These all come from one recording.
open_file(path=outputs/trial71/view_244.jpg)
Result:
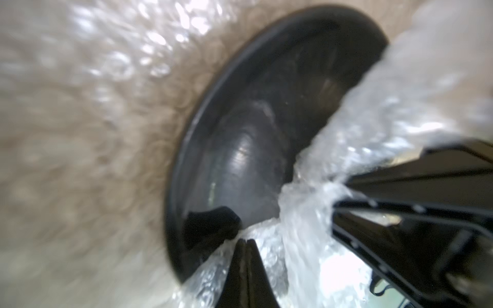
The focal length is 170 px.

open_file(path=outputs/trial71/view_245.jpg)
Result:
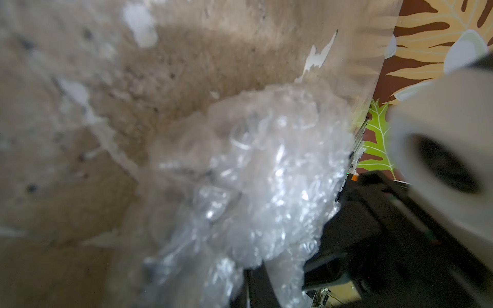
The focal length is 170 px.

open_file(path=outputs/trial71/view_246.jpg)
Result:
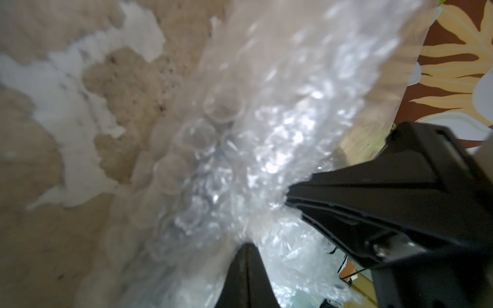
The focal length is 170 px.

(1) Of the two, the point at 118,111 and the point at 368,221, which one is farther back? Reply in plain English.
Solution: The point at 368,221 sits farther back.
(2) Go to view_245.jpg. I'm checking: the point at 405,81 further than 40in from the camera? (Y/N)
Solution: N
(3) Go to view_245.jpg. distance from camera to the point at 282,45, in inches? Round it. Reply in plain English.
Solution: Close to 3in.
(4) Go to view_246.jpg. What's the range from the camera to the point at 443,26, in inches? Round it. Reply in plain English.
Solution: About 16in from the camera.
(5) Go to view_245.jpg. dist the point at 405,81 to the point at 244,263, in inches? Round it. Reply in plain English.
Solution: About 24in apart.
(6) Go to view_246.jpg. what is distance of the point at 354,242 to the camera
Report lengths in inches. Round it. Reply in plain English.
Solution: That's 5in.
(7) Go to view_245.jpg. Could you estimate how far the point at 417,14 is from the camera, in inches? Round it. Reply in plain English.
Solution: That's 16in.
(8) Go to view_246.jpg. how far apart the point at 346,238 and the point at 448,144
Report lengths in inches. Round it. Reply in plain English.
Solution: Approximately 3in.
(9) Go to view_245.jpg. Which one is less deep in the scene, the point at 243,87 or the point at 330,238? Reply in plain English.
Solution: The point at 243,87, it seems.
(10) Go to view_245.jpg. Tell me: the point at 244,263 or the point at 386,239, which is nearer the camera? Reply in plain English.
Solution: Pretty sure it's the point at 244,263.
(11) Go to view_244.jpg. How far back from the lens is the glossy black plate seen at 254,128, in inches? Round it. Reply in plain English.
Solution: Roughly 4in from the viewpoint.
